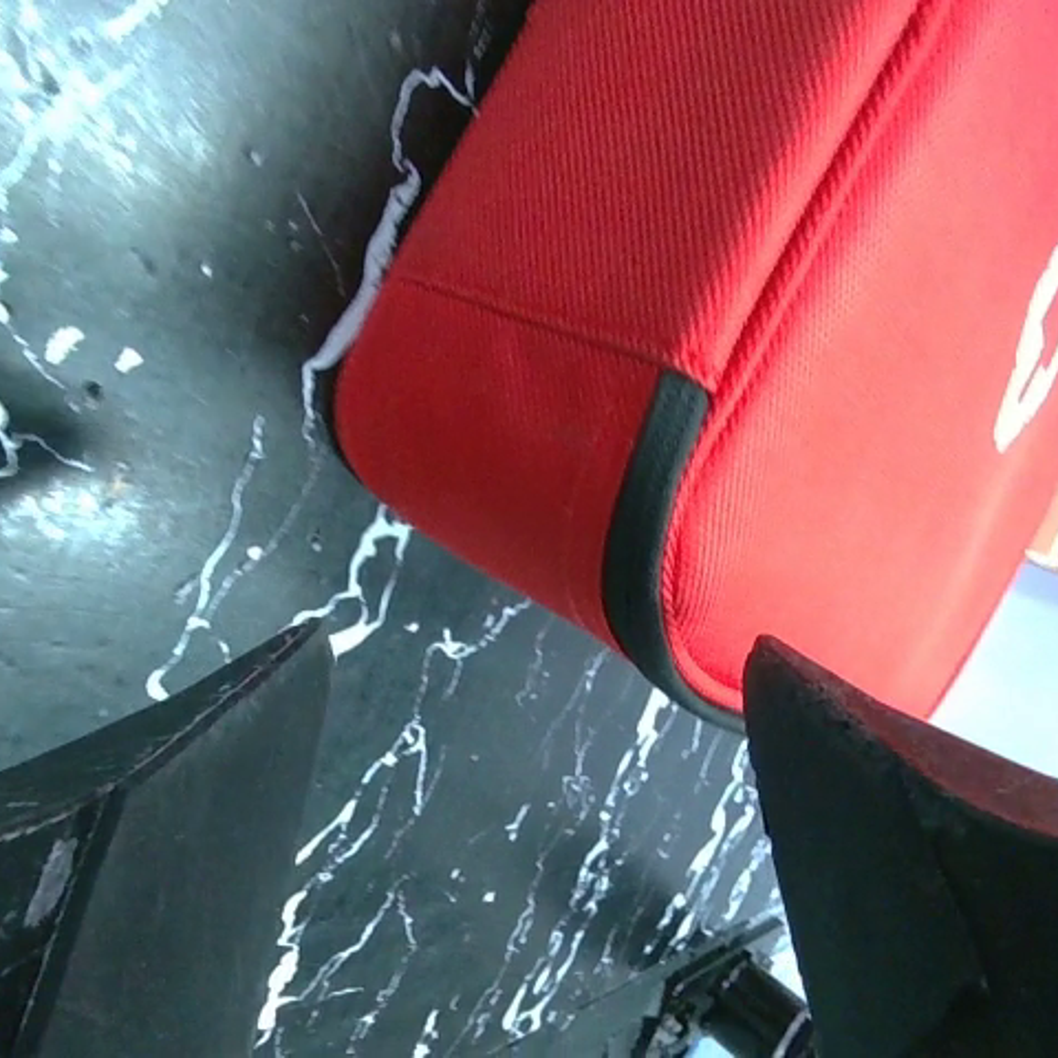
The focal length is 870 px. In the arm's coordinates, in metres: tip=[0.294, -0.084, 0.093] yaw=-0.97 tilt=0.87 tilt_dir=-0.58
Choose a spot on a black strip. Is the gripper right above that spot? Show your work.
Black strip: at (677, 413)
Going straight down, the gripper lands at: (280, 490)
Error right in the image ≈ 0.024 m
Error up in the image ≈ 0.038 m
Image right, in the arm's axes = (cos(yaw), sin(yaw)) = (cos(-0.97), sin(-0.97)) = (0.565, -0.825)
Image up, in the arm's axes = (-sin(yaw), cos(yaw)) = (0.825, 0.565)
Move = error right × image right + error up × image up = 0.024 × (0.565, -0.825) + 0.038 × (0.825, 0.565) = (0.045, 0.002) m
Goal = tip + move = (0.294, -0.084) + (0.045, 0.002) = (0.339, -0.082) m
Length of the move = √(0.045² + 0.002²) = 0.045 m
Lined up (within 0.02 m)? 0.045 ≥ 0.02, so no
